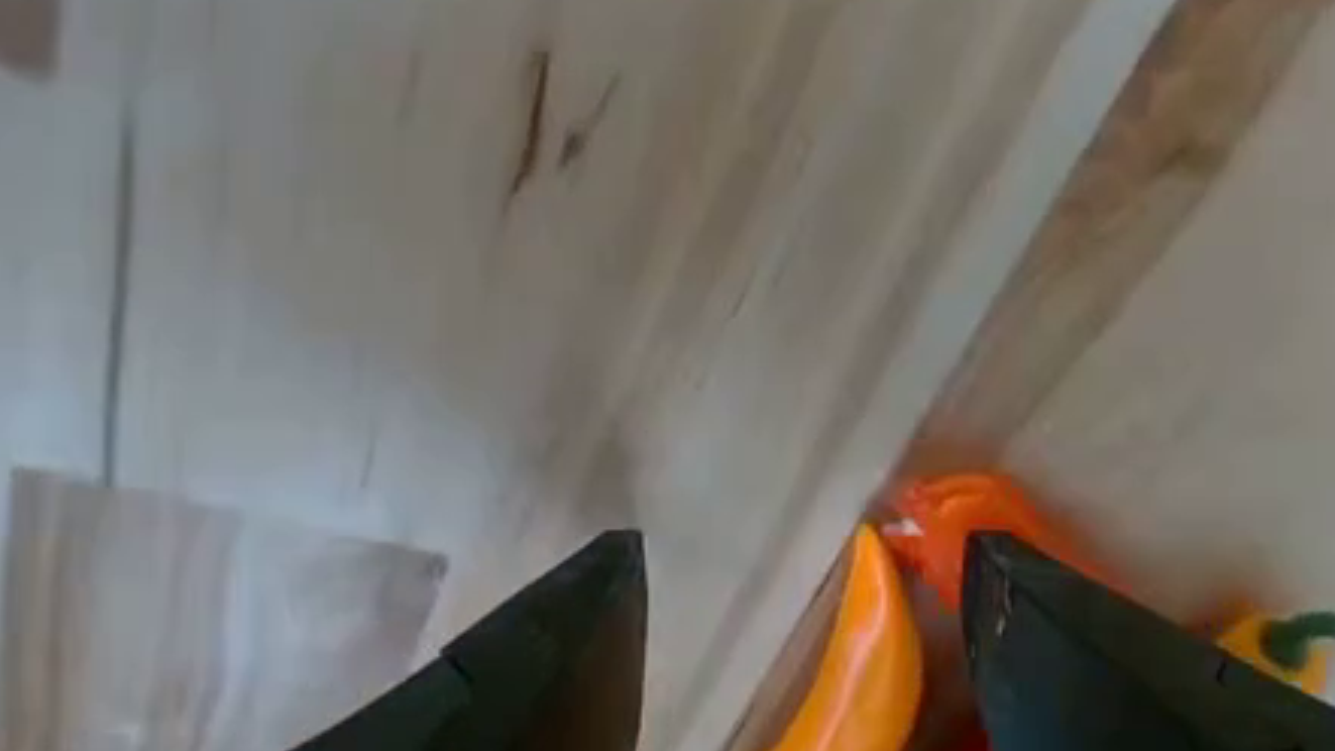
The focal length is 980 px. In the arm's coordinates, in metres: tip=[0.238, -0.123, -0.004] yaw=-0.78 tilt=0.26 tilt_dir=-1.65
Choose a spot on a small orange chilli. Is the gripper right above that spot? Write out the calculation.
Small orange chilli: at (846, 731)
Where the gripper would land: (800, 534)
Error right in the picture ≈ 0.004 m
Error up in the picture ≈ -0.025 m
Picture right, in the arm's axes = (cos(yaw), sin(yaw)) = (cos(-0.78), sin(-0.78)) = (0.711, -0.703)
Picture up, in the arm's axes = (-sin(yaw), cos(yaw)) = (0.703, 0.711)
Move = error right * picture right + error up * picture up = 0.004 * (0.711, -0.703) + (-0.025) * (0.703, 0.711) = (-0.015, -0.021) m
Goal = tip + move = (0.238, -0.123) + (-0.015, -0.021) = (0.223, -0.144) m
Length of the move = sqrt((-0.015)^2 + (-0.021)^2) = 0.026 m
Lined up (within 0.02 m)? 0.026 >= 0.02, so no
